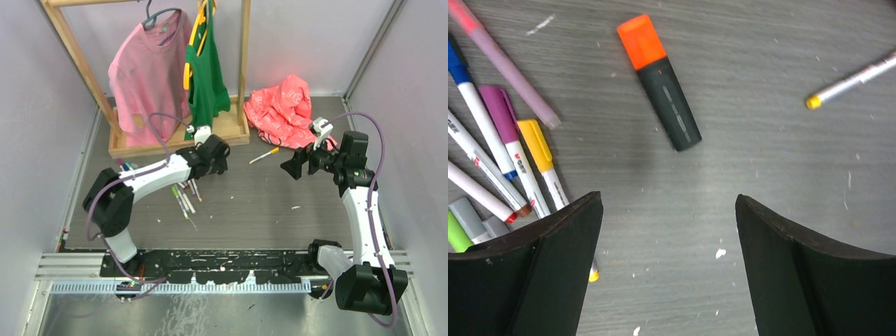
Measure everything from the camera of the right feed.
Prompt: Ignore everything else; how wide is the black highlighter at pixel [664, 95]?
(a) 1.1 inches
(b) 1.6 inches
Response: (a) 1.1 inches

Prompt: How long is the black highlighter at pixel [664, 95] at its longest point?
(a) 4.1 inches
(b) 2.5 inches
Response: (a) 4.1 inches

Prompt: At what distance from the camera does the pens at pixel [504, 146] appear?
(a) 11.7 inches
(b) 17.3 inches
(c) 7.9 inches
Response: (c) 7.9 inches

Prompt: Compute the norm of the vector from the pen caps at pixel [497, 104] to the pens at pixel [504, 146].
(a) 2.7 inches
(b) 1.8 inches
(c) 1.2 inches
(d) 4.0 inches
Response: (c) 1.2 inches

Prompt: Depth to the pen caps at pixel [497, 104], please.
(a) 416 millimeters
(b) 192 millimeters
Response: (b) 192 millimeters

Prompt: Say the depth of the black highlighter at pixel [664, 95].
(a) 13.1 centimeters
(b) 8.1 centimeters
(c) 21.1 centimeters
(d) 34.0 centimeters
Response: (c) 21.1 centimeters

